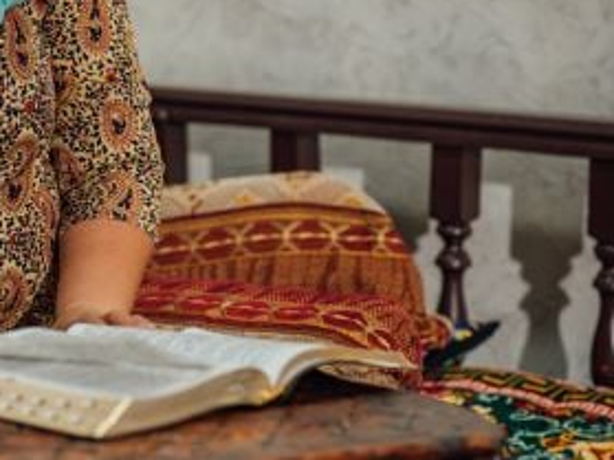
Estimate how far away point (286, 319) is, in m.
2.49
